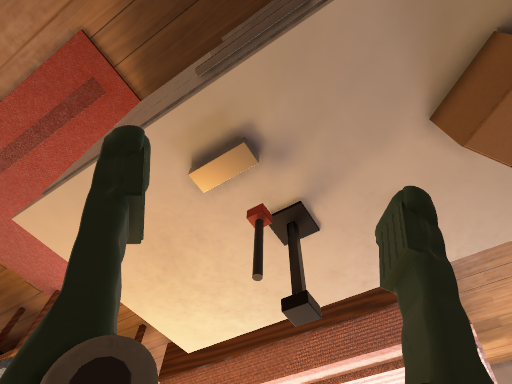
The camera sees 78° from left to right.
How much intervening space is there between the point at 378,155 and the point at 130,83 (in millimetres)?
1174

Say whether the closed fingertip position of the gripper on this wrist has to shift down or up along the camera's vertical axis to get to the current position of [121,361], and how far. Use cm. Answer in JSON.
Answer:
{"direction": "down", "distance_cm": 3.2}

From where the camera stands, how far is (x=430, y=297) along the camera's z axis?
8.9cm

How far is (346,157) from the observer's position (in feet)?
1.959

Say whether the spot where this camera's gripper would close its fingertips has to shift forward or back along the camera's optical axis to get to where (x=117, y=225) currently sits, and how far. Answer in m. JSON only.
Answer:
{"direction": "back", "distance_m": 0.051}

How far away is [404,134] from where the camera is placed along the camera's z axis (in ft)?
1.864

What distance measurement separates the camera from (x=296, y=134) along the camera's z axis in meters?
0.575

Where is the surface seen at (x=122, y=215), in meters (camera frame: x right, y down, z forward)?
(-0.038, 0.007, 0.089)

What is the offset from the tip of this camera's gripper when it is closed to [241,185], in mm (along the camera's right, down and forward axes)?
(-36, -10, 504)

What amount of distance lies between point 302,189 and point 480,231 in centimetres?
40.8

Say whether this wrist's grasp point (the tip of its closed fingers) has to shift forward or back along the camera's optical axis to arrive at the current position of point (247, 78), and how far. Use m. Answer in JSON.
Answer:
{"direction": "forward", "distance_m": 0.387}

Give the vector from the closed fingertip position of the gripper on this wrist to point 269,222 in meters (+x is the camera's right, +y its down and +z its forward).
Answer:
(0.018, 0.059, 0.444)

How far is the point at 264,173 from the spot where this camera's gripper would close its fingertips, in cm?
48.8

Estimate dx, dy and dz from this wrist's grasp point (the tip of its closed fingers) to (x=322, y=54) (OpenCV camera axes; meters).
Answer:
(0.099, -0.215, 0.363)

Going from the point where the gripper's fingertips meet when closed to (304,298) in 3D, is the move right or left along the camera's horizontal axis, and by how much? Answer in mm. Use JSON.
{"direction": "right", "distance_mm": 69}

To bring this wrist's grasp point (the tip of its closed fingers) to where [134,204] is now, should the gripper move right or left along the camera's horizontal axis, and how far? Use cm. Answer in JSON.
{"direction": "left", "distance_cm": 4.4}

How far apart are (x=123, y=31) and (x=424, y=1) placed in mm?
1176

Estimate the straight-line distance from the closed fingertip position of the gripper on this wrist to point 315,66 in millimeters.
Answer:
433

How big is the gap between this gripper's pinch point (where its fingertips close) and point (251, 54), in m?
0.434

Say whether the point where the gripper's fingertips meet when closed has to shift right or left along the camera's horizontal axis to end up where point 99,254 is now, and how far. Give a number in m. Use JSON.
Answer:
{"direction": "left", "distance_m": 0.043}
